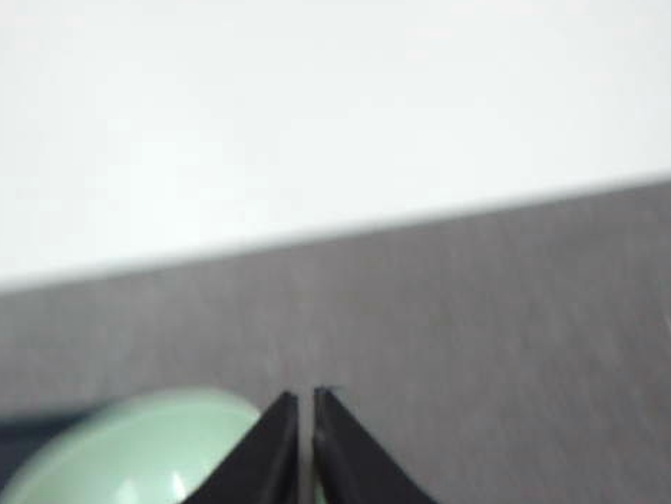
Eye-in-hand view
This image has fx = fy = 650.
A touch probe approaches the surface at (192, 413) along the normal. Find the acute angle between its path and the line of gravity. about 69°
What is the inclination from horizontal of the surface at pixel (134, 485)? about 70°
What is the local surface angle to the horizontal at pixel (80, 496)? about 69°
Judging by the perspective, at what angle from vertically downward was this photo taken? about 69°
